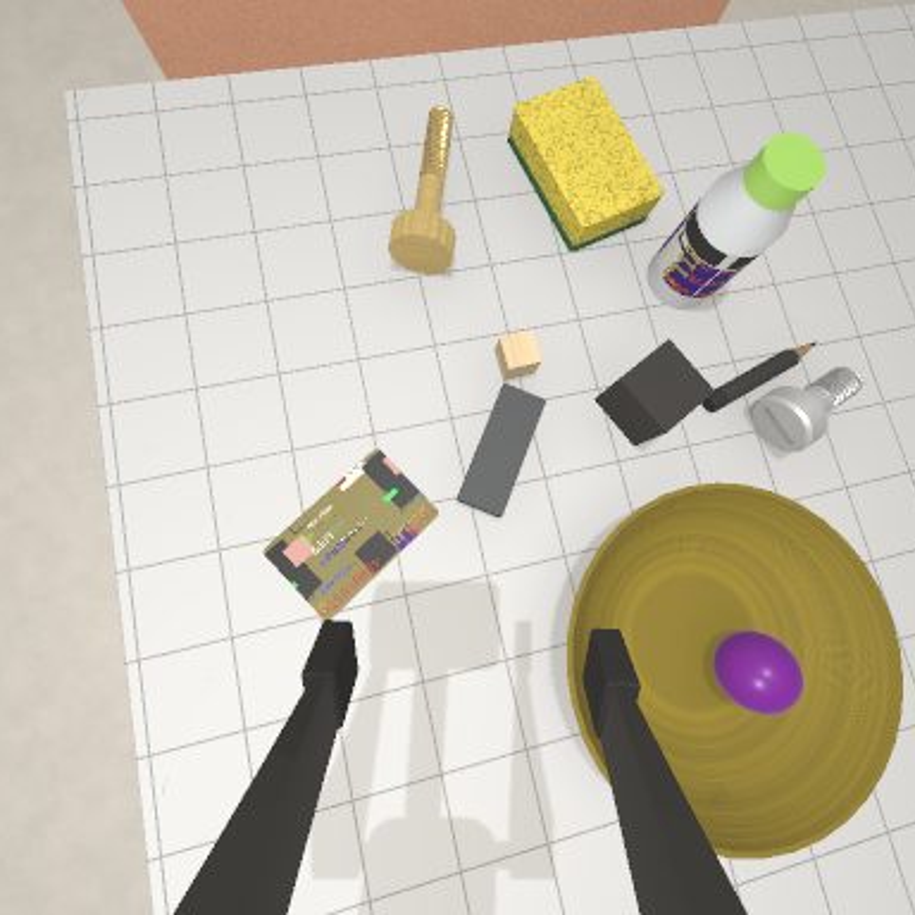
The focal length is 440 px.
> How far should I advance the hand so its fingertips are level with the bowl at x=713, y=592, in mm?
Around 120mm to go.
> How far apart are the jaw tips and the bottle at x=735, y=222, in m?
0.239m away.
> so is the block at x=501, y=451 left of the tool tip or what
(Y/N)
N
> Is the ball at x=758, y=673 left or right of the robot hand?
right
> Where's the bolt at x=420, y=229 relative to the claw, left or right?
I'd say left.
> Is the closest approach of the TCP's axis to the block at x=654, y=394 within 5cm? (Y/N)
N
